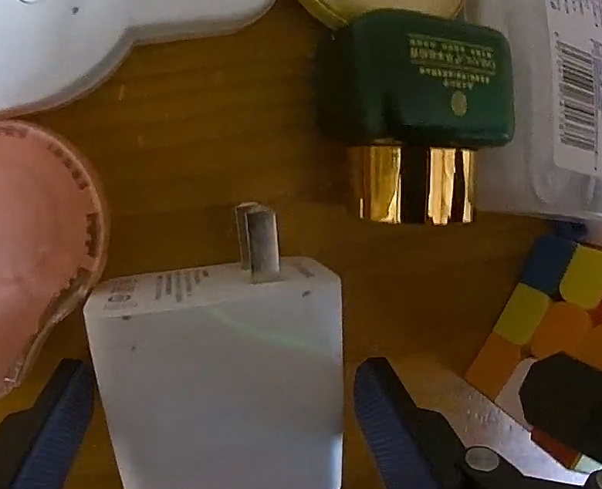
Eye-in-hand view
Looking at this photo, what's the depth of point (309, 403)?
approximately 107 mm
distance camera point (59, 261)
approximately 103 mm
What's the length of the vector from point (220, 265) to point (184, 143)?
approximately 34 mm
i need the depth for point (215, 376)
approximately 100 mm
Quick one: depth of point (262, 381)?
approximately 103 mm
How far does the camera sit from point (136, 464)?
approximately 100 mm
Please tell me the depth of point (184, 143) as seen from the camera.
approximately 121 mm
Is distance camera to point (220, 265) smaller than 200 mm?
yes
